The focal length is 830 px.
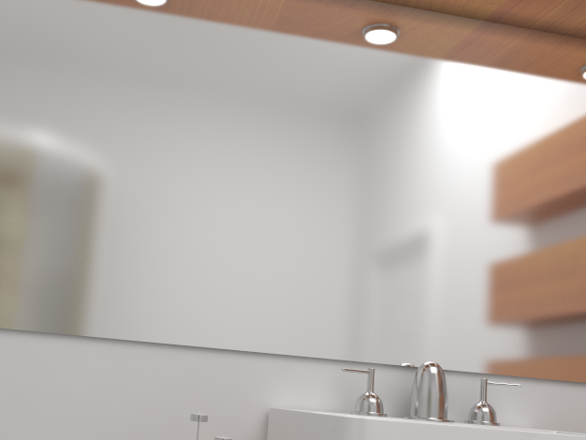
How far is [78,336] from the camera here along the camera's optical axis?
5.77 ft

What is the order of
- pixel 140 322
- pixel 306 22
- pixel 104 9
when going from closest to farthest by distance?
pixel 140 322
pixel 104 9
pixel 306 22

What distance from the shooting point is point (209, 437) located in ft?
5.87

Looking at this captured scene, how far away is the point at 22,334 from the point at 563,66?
4.89 ft

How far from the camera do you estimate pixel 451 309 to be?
1.98 metres

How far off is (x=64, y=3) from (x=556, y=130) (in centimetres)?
124

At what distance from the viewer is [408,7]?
6.92 ft

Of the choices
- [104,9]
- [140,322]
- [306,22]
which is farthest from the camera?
[306,22]

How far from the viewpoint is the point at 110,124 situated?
186cm

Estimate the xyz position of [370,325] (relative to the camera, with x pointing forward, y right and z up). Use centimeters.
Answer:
(192, 18, -24)

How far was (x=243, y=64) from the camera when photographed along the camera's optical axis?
1.97 metres

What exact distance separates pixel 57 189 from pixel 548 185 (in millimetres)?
1192

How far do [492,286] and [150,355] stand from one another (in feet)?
2.74

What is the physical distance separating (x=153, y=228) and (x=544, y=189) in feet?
3.21

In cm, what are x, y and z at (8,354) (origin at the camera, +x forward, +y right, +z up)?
(172, -60, -28)

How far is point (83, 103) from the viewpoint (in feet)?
6.08

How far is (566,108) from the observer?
2.17 metres

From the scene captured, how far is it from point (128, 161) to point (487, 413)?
98 centimetres

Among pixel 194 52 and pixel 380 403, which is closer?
pixel 380 403

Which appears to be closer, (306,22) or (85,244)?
(85,244)

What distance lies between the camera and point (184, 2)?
1958 mm

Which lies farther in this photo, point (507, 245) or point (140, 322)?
point (507, 245)

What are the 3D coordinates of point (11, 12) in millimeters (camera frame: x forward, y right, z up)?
(1850, -629, 464)
